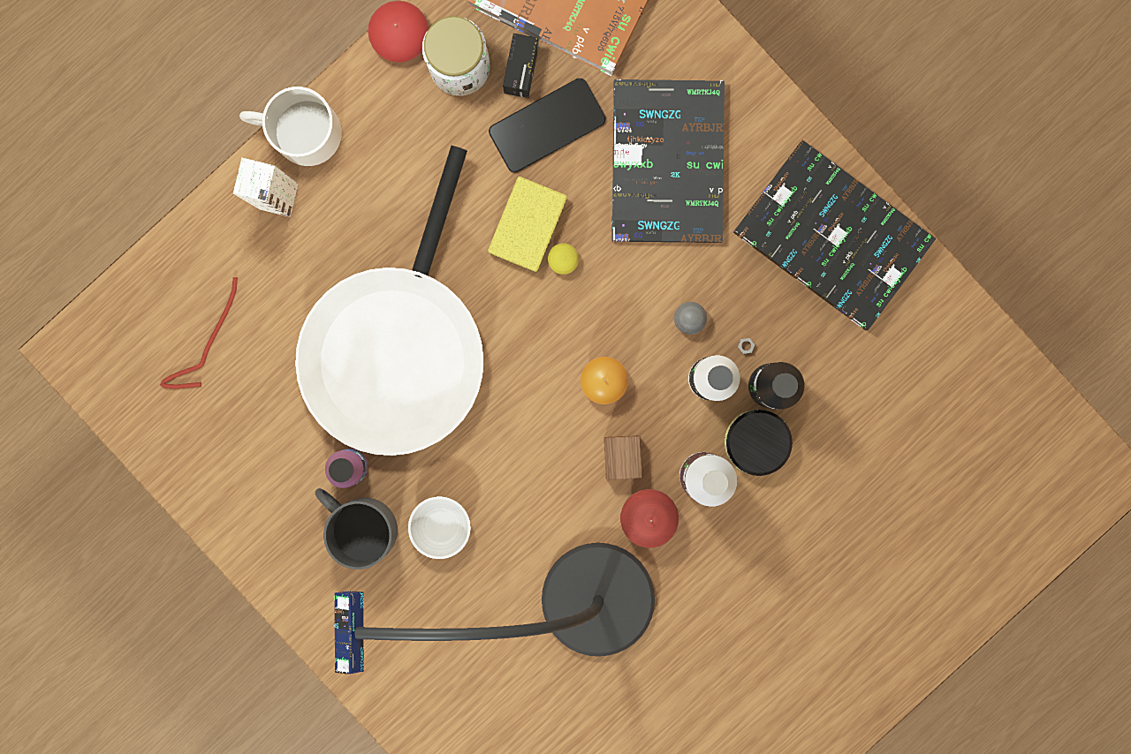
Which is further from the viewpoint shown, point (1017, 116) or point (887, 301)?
point (1017, 116)

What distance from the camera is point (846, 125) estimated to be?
3140mm

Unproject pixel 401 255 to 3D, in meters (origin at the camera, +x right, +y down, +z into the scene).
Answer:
(-0.213, -0.158, 2.492)

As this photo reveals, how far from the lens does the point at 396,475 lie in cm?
249.0

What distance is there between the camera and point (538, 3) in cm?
246.1

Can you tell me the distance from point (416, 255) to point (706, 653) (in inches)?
25.11

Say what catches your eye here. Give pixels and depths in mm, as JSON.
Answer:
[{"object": "box", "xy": [520, 65], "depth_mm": 2430}, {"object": "block", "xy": [623, 457], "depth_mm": 2449}]

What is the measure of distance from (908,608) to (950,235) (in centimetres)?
86.0

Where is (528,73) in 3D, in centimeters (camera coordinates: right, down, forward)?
(-4.7, -38.5, 243.0)

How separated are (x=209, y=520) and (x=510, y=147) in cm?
62.2

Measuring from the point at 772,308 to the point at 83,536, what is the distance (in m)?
1.285

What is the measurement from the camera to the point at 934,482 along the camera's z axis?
249.1cm

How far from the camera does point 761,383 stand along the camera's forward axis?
93.25 inches

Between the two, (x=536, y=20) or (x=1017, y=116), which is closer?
(x=536, y=20)

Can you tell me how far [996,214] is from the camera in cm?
314.0

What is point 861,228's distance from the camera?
2.468m

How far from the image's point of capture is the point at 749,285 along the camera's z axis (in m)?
2.493
